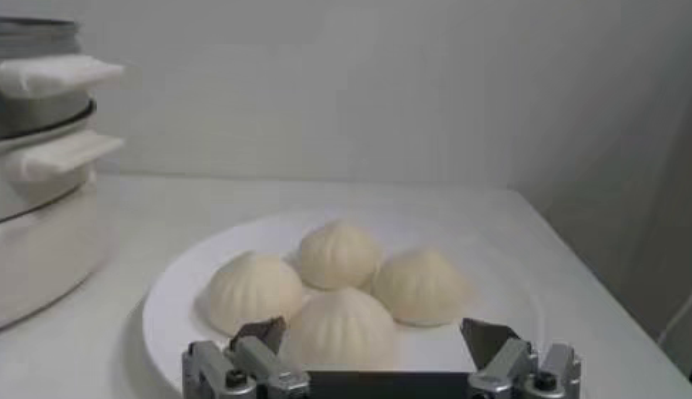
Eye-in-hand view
Question: Taking depth into account, what's the distance between the point at (360,148) and the plate at (436,348)?
Answer: Roughly 401 millimeters

Question: Say the depth of the plate at (436,348).
Answer: Roughly 351 millimeters

Question: Depth reading at the point at (547,71)?
Answer: Roughly 659 millimeters

